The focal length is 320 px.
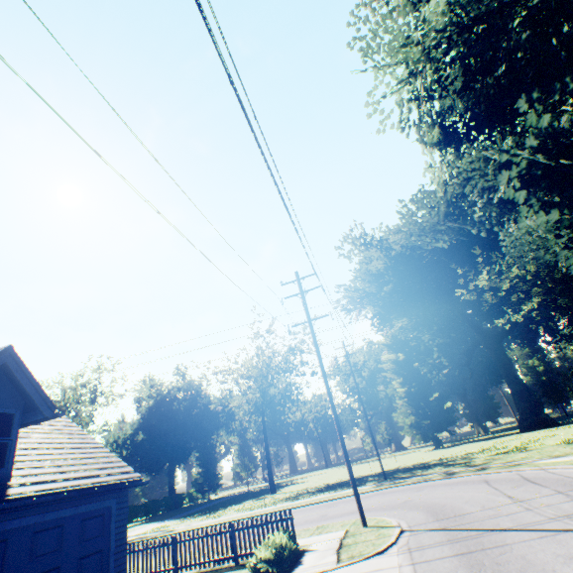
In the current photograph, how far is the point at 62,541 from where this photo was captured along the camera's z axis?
8.17 meters

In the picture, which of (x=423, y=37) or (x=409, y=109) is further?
(x=409, y=109)

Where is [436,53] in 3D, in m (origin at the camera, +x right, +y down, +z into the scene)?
(8.75, -13.56, 19.13)

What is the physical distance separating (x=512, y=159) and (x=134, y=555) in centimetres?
2422

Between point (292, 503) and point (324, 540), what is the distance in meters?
15.1

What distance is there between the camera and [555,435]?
1143 inches

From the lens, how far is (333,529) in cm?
1265

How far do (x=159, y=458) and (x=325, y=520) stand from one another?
178 feet

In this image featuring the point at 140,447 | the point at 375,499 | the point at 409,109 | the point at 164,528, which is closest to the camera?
the point at 375,499

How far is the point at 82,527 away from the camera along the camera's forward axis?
8.80 meters

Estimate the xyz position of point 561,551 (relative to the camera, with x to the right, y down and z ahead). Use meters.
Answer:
(5.81, 5.62, 6.55)

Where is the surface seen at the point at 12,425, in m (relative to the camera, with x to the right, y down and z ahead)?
(-7.28, 3.72, 8.22)

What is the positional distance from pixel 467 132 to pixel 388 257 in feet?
89.3

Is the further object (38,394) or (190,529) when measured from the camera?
(190,529)

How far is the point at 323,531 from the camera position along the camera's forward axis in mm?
12699

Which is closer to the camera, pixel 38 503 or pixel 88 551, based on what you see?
pixel 38 503

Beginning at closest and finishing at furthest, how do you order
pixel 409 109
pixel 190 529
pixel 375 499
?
pixel 375 499 → pixel 409 109 → pixel 190 529

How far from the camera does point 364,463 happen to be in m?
58.7

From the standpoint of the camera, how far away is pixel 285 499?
1163 inches

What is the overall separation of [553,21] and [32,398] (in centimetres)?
2949

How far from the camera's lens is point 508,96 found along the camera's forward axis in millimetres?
17880

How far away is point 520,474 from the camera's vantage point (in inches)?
609

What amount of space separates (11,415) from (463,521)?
13914 millimetres
